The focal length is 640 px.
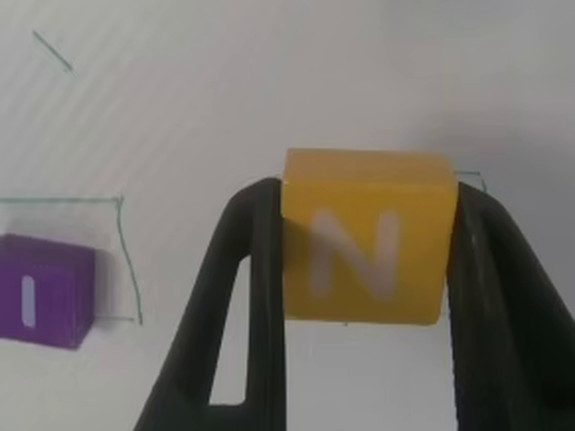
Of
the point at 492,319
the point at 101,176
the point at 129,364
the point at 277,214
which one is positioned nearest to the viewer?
the point at 492,319

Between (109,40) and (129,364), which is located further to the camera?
(129,364)

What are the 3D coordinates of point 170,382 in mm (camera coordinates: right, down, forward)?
(-15, 22, 84)

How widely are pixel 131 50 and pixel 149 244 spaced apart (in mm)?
58

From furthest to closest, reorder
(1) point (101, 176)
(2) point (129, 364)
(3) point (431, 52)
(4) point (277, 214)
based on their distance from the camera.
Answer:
(2) point (129, 364), (1) point (101, 176), (3) point (431, 52), (4) point (277, 214)

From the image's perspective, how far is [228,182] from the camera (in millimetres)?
191

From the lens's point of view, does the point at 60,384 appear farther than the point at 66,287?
Yes

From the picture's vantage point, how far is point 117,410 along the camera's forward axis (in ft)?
0.740

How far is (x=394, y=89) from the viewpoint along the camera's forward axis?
6.95 inches

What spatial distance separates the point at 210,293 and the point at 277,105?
0.091 metres

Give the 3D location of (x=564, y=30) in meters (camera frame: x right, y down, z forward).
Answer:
(0.073, -0.049, 0.167)

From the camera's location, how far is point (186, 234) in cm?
19.8

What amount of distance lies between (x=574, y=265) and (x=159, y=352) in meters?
0.136

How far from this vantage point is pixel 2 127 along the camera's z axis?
0.623ft

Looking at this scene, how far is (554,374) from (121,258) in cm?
14.8

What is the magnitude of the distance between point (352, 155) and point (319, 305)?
0.029 meters

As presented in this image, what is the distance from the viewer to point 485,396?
0.086 meters

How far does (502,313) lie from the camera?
89mm

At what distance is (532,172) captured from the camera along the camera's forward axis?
18.2cm

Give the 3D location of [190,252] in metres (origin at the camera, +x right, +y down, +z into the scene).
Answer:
(-0.030, 0.011, 0.200)

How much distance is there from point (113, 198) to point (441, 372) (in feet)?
0.389

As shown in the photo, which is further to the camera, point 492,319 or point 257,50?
point 257,50

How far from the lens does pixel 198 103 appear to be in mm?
182
